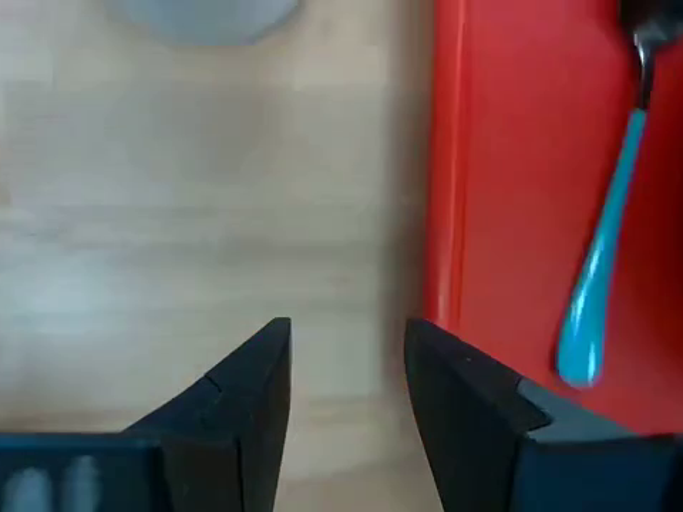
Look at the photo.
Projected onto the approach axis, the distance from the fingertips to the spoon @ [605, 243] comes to 0.088 m.
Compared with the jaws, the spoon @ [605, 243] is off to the right.
